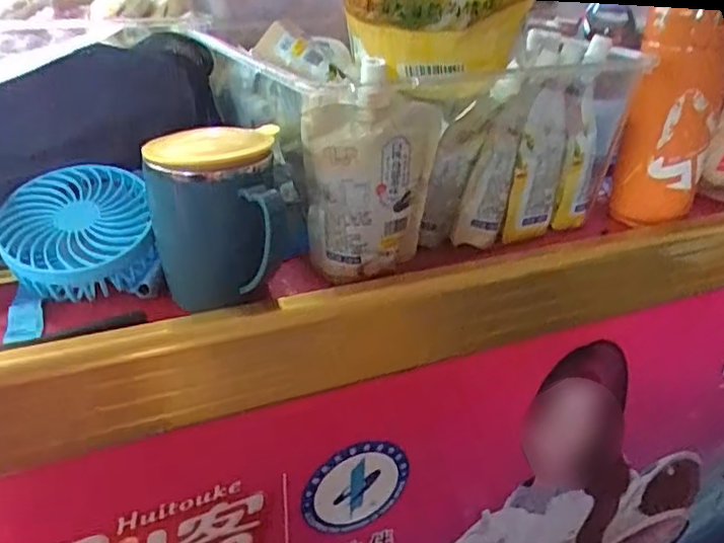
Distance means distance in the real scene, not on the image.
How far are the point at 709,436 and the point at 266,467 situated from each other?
0.520 meters

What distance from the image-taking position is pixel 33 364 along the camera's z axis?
1.085 ft

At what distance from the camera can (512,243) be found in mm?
510

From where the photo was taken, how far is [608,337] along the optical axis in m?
0.533

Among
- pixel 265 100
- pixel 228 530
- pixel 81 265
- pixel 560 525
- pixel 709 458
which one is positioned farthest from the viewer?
pixel 709 458

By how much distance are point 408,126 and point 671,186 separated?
0.254 meters

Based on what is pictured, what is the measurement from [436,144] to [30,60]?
346mm

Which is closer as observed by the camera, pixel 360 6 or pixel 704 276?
pixel 360 6

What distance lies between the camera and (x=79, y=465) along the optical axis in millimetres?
365

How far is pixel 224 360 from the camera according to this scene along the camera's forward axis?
1.216 feet

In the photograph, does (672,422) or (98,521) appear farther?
(672,422)

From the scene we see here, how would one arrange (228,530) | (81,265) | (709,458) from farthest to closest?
(709,458) → (228,530) → (81,265)

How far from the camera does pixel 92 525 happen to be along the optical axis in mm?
403

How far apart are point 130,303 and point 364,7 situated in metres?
0.272

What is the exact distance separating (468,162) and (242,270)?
0.599 ft

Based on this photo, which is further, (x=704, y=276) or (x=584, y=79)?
(x=704, y=276)

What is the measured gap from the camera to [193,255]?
442 millimetres

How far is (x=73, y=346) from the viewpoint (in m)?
0.342

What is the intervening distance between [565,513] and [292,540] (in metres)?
0.298

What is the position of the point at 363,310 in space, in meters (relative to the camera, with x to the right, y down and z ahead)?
(0.001, 0.025, 0.404)

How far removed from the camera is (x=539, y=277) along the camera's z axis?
1.510ft

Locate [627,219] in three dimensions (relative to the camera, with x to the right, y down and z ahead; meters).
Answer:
(0.230, -0.045, 0.555)

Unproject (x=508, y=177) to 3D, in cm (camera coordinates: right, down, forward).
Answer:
(11.0, -7.0, 47.9)
